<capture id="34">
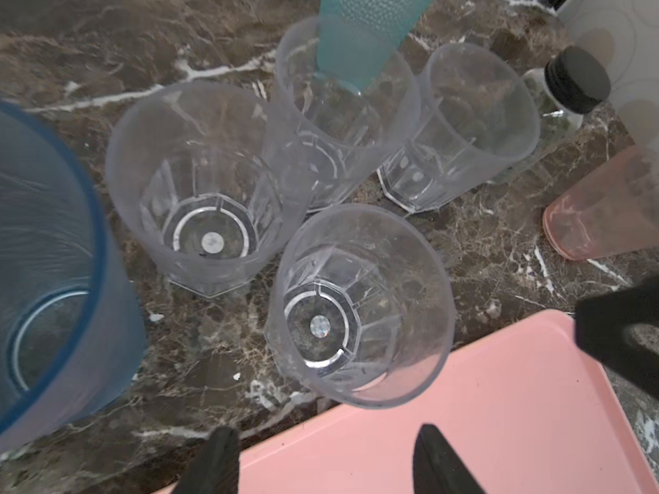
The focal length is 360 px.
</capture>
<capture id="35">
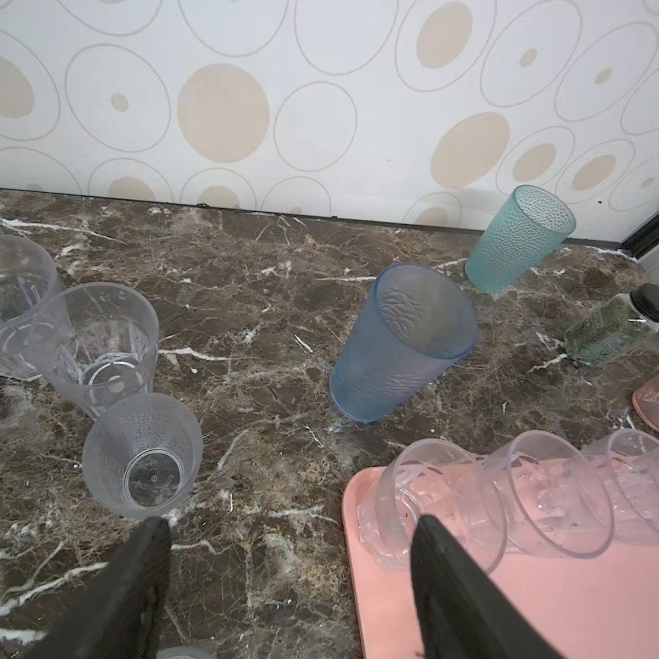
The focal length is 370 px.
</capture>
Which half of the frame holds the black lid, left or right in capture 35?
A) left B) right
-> B) right
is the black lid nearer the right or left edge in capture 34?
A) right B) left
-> A) right
